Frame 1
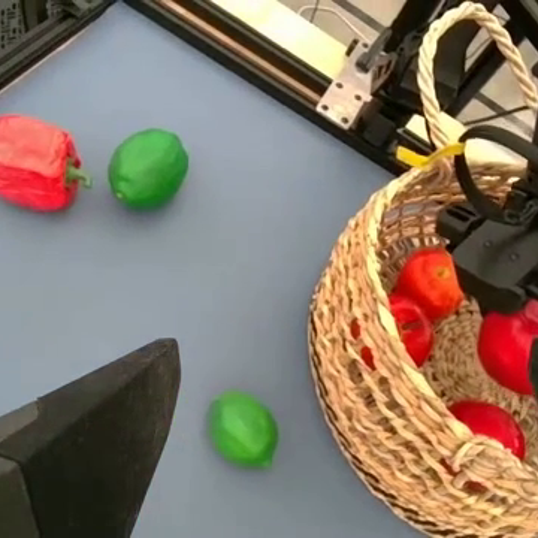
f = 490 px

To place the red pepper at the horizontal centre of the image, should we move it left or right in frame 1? Right.
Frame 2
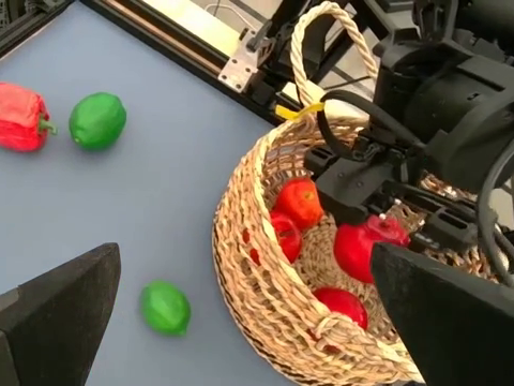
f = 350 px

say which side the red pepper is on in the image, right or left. Left.
